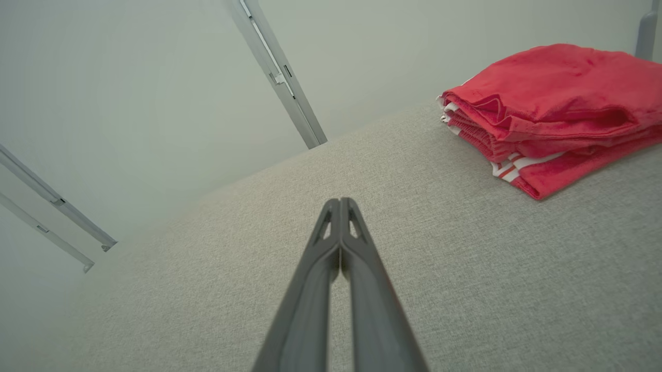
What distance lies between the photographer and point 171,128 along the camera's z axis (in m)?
0.82

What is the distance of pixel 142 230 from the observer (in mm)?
600

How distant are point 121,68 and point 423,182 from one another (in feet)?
2.93

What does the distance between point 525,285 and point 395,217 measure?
4.65 inches

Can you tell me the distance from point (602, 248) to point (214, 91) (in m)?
0.85

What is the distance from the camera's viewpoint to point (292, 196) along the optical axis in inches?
15.00

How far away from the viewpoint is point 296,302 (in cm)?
6.3

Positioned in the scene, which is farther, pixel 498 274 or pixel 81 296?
pixel 81 296

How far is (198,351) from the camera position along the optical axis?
248 millimetres

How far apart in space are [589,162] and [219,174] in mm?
939

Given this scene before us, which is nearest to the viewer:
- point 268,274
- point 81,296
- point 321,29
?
point 268,274

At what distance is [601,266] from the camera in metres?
0.16

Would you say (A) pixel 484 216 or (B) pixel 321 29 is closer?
(A) pixel 484 216

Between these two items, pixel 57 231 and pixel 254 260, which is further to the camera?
pixel 57 231

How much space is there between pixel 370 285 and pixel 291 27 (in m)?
0.76

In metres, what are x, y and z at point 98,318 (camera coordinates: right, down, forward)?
(-0.353, 0.201, 0.370)

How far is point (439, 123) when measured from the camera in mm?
370

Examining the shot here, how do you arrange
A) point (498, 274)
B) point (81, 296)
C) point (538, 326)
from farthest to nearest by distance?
point (81, 296) > point (498, 274) > point (538, 326)

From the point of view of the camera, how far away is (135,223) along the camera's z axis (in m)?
1.04

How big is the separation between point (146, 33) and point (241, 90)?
0.917ft

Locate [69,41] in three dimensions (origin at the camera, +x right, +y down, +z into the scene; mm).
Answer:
(-731, -404, 666)

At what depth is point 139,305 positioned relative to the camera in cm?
34.4

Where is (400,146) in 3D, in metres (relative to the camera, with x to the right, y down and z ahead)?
(0.098, -0.055, 0.360)
